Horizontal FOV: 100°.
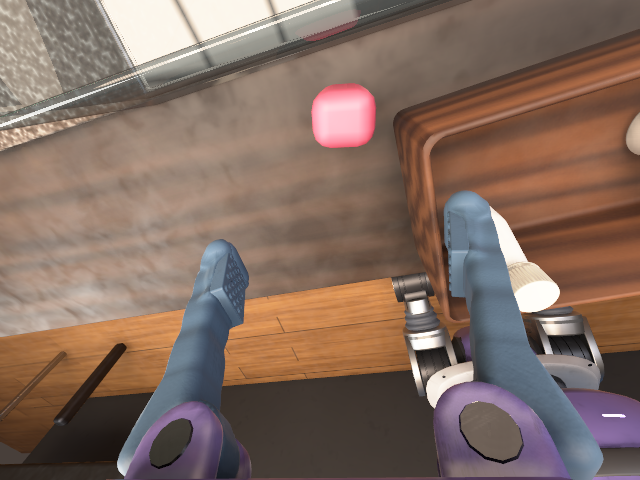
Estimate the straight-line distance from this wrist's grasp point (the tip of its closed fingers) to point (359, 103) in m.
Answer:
0.070

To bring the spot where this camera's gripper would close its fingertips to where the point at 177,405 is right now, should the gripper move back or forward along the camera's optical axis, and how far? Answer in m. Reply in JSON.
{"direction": "back", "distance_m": 0.069}

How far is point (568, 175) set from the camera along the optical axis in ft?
0.751

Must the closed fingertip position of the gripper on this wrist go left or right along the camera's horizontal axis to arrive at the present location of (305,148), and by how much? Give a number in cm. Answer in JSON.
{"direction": "left", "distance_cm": 2.1}

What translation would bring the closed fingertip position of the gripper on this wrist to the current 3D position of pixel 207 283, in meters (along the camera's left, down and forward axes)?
(0.055, 0.018, -0.023)

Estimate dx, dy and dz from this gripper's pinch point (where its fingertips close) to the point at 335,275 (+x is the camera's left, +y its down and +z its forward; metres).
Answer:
(-0.010, 0.041, 0.174)

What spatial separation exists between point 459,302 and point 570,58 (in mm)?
174

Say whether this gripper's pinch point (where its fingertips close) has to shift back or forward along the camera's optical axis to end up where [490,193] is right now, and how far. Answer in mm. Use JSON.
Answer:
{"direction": "forward", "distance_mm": 106}

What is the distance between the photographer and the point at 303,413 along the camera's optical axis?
155.5 centimetres

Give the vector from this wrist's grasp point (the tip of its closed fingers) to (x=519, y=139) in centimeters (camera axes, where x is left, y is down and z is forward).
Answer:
(-15.3, -8.1, 8.1)

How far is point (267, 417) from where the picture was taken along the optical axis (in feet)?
5.217

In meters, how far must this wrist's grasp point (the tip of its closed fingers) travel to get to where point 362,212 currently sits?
0.137

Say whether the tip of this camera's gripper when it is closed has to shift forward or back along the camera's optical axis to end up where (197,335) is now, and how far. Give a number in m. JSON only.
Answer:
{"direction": "back", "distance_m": 0.046}

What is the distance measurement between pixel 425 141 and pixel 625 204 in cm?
23.8

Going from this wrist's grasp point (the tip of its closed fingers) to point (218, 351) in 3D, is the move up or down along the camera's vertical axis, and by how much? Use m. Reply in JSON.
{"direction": "down", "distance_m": 0.039}

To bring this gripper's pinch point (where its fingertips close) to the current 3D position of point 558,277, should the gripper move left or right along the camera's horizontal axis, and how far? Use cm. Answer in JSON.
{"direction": "right", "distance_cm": 16.8}

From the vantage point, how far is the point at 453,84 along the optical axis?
20.4cm

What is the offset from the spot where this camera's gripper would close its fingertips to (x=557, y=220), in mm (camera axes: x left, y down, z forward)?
(-210, -18, 111)

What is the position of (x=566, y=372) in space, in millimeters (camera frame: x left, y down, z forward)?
(-569, 306, 620)

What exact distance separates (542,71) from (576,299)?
0.148 m
